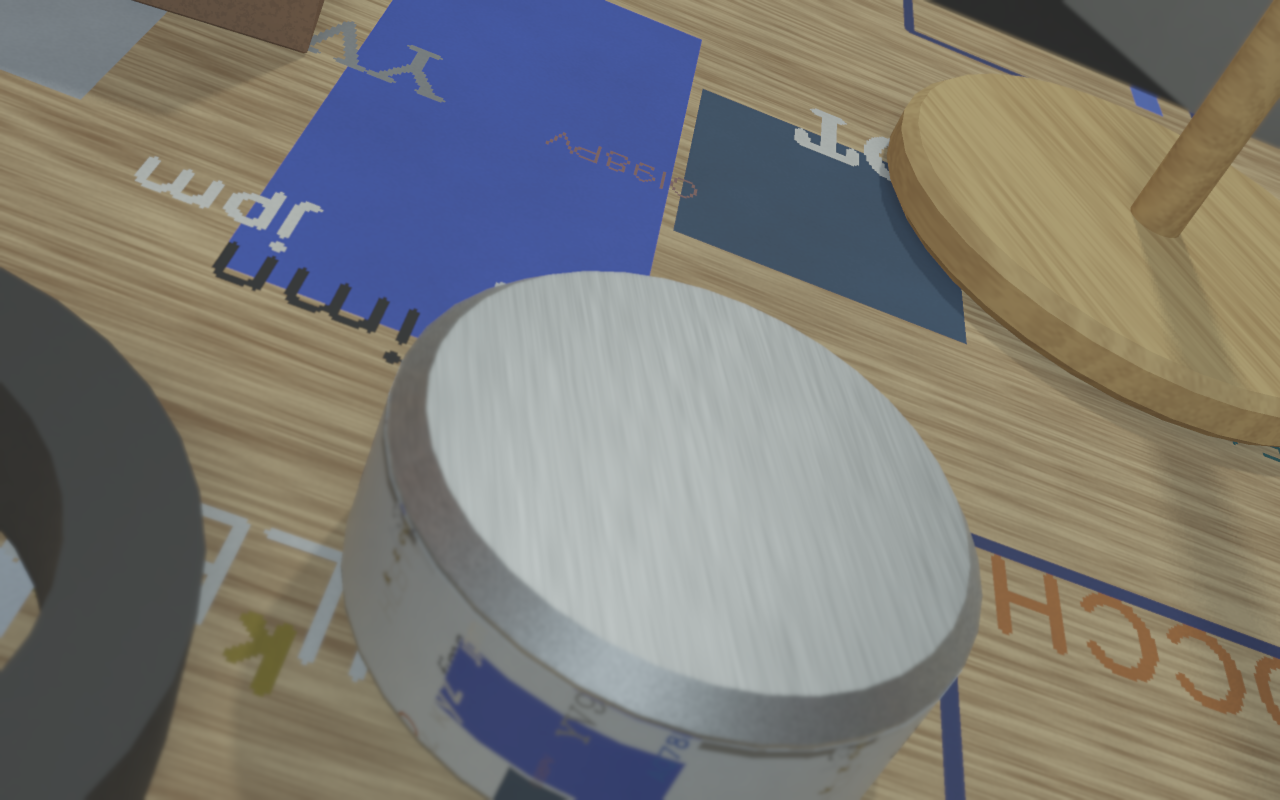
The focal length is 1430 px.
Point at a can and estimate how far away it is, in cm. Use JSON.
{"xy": [651, 551], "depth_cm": 17.3}
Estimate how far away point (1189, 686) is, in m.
0.247
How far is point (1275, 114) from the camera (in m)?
3.140
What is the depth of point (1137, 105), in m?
0.452
